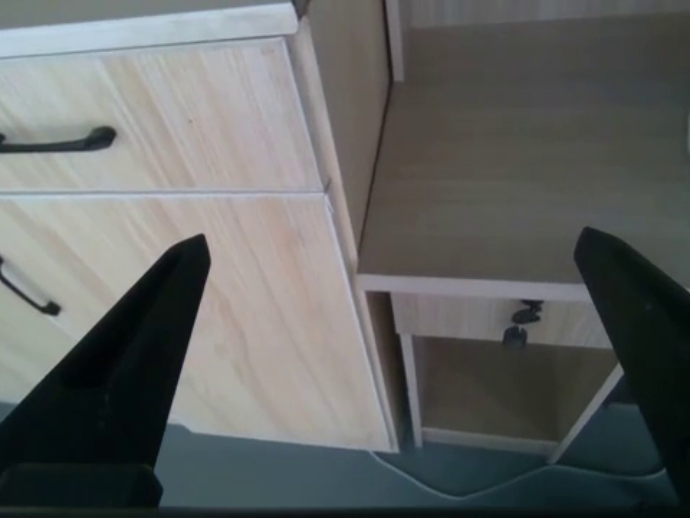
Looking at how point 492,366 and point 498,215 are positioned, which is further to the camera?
point 492,366

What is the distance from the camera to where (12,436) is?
2.82 inches

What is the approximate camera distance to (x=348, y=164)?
0.412m

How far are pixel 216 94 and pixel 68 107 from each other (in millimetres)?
120

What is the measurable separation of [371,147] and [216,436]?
839 millimetres

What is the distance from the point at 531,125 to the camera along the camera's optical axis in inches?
21.35

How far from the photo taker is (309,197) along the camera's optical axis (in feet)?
1.250

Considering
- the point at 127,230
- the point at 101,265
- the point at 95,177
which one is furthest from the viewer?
the point at 101,265

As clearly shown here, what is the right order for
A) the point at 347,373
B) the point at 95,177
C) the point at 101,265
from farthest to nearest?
the point at 347,373, the point at 101,265, the point at 95,177

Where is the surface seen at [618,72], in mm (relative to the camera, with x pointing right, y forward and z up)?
(339, 579, 230)

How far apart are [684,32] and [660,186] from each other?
29.6 centimetres

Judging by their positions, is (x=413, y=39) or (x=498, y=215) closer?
(x=498, y=215)

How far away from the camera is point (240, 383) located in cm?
73.3

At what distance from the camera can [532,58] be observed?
0.619 metres

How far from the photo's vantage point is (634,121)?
1.718ft

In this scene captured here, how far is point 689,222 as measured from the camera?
17.08 inches

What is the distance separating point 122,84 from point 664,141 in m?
0.526

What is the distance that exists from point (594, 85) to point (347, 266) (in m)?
0.391

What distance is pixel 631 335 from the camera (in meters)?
0.105

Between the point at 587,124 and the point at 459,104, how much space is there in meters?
0.148

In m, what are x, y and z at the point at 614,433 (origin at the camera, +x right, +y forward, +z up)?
(0.560, 0.962, -0.364)

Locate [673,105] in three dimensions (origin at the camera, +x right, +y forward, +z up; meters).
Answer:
(0.372, 0.530, 0.174)

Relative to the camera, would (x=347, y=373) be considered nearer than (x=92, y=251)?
No
